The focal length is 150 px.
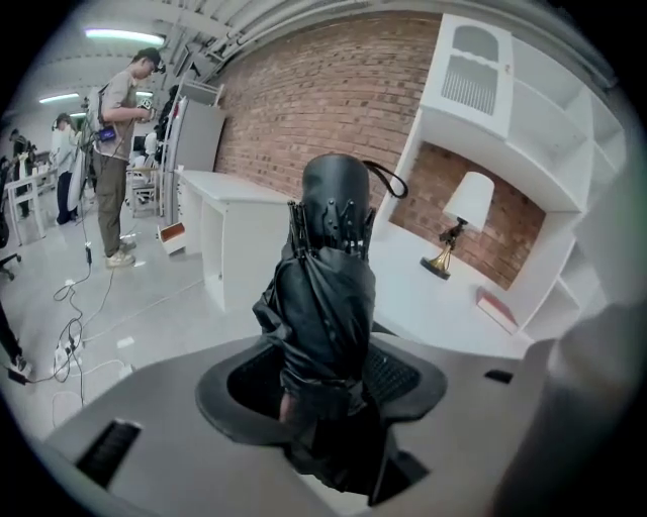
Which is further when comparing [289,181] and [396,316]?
[289,181]

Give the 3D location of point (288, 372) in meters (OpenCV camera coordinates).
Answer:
(-0.025, 0.081, 0.093)

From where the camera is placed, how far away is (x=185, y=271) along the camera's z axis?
1056 mm

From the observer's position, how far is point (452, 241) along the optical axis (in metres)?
0.46

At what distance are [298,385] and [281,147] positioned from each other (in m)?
1.39

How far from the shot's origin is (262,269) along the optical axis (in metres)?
0.98

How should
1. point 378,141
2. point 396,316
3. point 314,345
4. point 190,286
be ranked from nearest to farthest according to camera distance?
1. point 314,345
2. point 396,316
3. point 378,141
4. point 190,286

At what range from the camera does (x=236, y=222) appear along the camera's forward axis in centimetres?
65.1

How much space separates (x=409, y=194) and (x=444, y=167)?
0.22 m

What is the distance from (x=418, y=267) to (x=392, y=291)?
28.8 centimetres

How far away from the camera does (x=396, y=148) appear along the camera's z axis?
2.156 ft

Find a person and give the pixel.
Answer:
(122, 151)

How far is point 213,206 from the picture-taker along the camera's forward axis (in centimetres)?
59.8

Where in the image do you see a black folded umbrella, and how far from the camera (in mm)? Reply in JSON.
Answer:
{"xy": [329, 292], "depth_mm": 88}

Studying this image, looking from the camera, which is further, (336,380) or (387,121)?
(387,121)

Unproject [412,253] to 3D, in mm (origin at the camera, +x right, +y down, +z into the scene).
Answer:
(385, -19, 604)

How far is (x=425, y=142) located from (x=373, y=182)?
34.3 cm

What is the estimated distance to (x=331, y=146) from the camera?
0.84 m

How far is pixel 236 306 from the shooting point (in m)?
0.92
